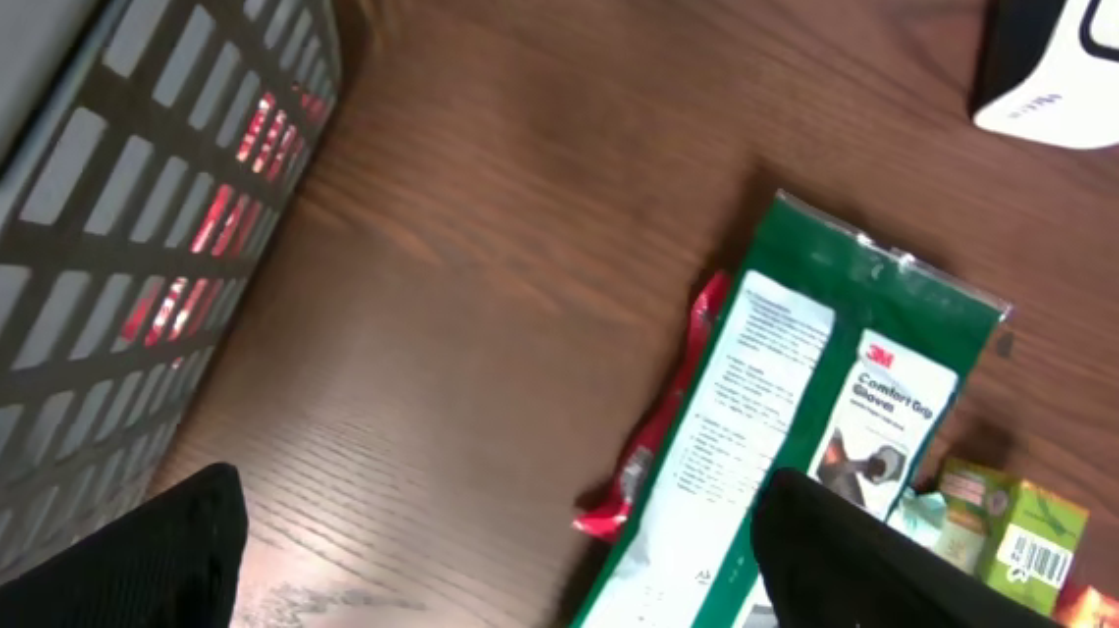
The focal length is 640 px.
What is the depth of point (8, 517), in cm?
17.8
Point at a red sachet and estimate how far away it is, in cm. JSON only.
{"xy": [601, 521], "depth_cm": 35.5}
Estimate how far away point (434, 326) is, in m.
0.369
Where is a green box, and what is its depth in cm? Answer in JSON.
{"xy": [1012, 532], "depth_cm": 32.0}
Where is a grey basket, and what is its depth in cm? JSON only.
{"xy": [52, 291], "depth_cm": 14.7}
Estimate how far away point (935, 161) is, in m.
0.390
